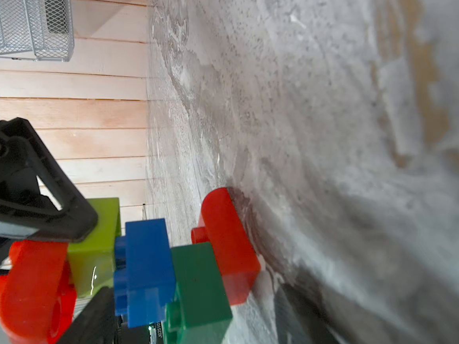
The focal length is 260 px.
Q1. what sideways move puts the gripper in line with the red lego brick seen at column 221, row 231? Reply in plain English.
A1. That's 11 mm right.

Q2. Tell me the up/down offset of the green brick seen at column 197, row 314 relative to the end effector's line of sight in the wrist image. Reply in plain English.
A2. Around 6 mm down, I think.

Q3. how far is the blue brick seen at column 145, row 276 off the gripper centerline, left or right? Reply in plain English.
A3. Looks like 21 mm left.

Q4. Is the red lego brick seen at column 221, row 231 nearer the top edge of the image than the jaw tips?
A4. Yes.

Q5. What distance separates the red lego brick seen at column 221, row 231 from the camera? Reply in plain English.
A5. 128 mm or so.

